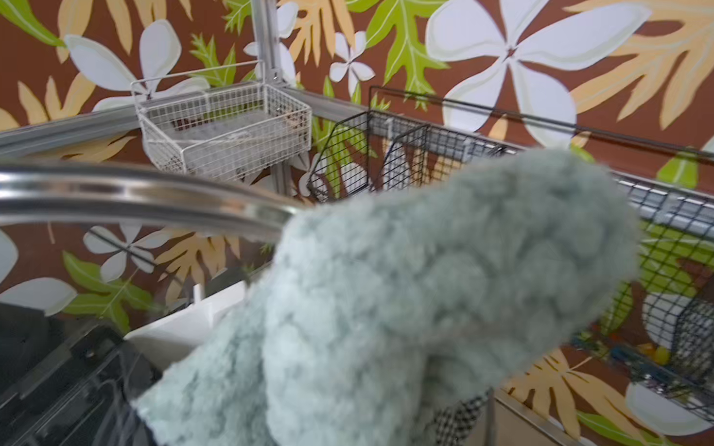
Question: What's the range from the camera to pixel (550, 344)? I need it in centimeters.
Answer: 6.2 cm

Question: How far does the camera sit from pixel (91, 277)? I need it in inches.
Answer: 22.3 in

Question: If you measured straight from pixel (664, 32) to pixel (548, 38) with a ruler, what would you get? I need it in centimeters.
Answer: 9.4 cm

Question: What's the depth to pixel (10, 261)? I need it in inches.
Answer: 18.2 in

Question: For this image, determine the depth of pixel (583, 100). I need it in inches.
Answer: 15.4 in

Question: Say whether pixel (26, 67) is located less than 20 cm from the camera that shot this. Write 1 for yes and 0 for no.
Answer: 0

